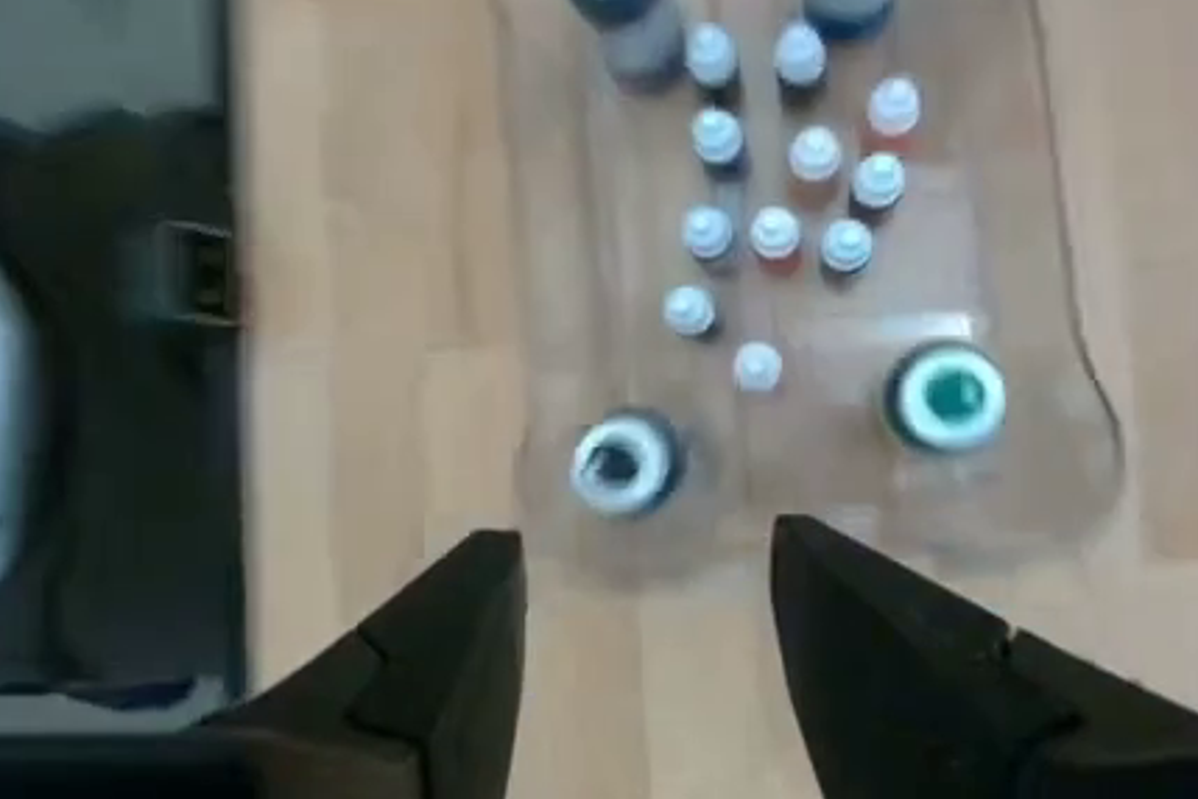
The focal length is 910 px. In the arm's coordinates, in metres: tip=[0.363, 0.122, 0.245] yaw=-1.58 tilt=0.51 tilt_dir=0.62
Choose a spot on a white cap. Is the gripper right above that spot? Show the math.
White cap: pixel (755, 361)
Spot straight below the gripper: (792, 476)
Gap right in the image ~ -0.013 m
Gap up in the image ~ 0.043 m
Image right, in the arm's axes = (cos(yaw), sin(yaw)) = (cos(-1.58), sin(-1.58)) = (-0.009, -1.000)
Image up, in the arm's axes = (-sin(yaw), cos(yaw)) = (1.000, -0.009)
Move = gap right * image right + gap up * image up = -0.013 * (-0.009, -1.000) + 0.043 * (1.000, -0.009) = (0.043, 0.013) m
Goal = tip + move = (0.363, 0.122) + (0.043, 0.013) = (0.406, 0.135) m
Length of the move = sqrt(0.043**2 + 0.013**2) = 0.045 m
Lined up (within 0.02 m)? 0.045 >= 0.02, so no
